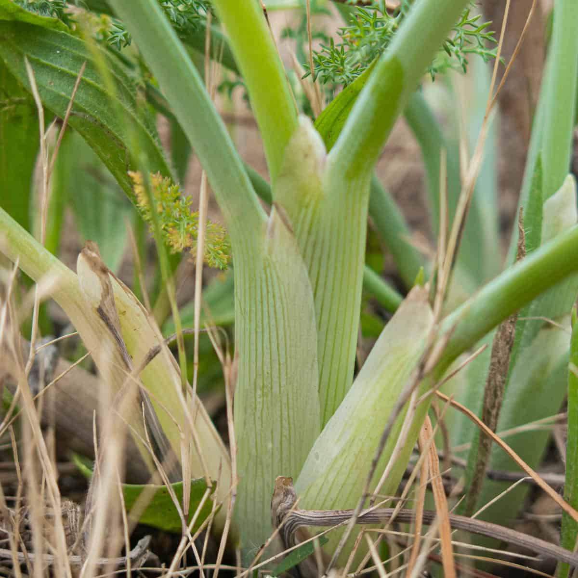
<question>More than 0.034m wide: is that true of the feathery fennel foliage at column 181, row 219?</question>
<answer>nope</answer>
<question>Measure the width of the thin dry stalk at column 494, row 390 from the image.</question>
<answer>Probably around 0.006m.</answer>
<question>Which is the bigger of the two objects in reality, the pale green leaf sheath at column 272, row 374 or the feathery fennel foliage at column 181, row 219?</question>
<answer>The pale green leaf sheath is bigger.</answer>
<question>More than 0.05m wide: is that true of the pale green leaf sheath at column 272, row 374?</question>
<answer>nope</answer>
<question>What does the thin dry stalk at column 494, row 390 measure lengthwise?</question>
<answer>About 0.096m.</answer>
